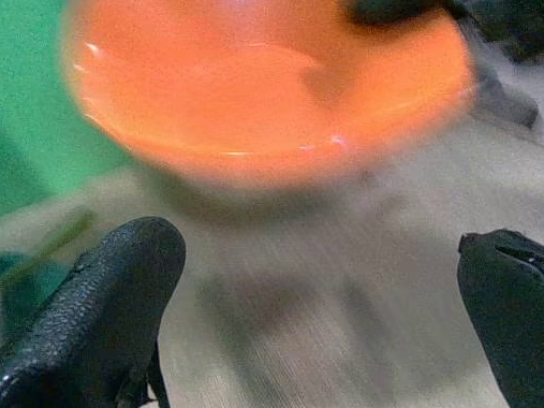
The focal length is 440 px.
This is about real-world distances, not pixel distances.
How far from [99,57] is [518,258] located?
0.231 metres

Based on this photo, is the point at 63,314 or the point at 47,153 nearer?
the point at 63,314

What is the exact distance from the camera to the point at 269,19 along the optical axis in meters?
0.252

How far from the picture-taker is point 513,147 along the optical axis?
321mm

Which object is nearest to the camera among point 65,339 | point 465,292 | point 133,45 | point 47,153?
point 65,339

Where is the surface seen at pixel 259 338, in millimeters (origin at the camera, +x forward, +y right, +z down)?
(251, -7, 77)

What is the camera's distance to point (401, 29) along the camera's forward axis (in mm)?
218

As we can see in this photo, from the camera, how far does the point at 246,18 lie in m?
0.255

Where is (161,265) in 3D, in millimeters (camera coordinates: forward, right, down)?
(91, -23, 13)

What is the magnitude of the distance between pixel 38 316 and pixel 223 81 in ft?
0.661

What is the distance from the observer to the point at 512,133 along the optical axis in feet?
1.086

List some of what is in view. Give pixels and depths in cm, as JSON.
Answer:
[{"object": "orange bowl", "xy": [258, 66], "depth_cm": 25.3}]

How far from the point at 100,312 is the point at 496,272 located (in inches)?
2.83

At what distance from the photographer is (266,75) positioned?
247 millimetres

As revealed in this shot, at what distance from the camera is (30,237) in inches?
14.91

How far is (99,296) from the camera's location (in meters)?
0.067

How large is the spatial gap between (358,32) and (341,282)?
144 mm

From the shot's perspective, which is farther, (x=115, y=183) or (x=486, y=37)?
(x=115, y=183)
